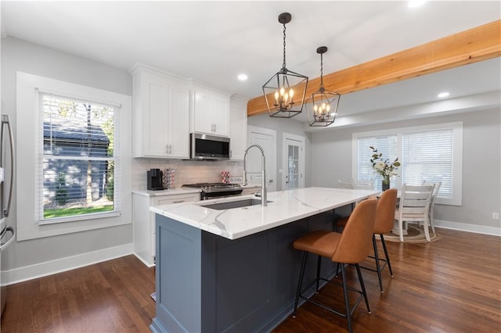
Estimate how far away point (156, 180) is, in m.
3.230
